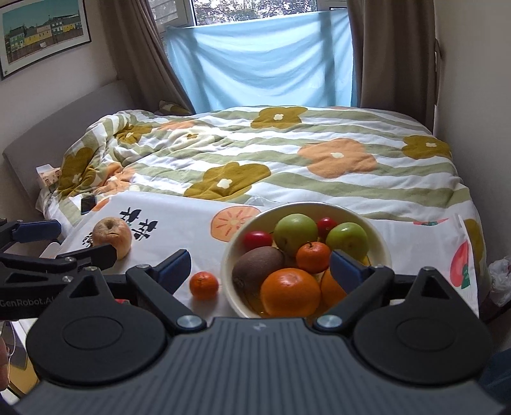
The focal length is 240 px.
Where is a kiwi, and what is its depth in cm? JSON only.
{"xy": [251, 270], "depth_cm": 25.9}
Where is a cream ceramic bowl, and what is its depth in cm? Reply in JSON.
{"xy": [265, 221], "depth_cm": 33.7}
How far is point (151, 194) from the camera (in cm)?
49.1
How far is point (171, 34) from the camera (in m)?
1.389
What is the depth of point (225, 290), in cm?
24.7
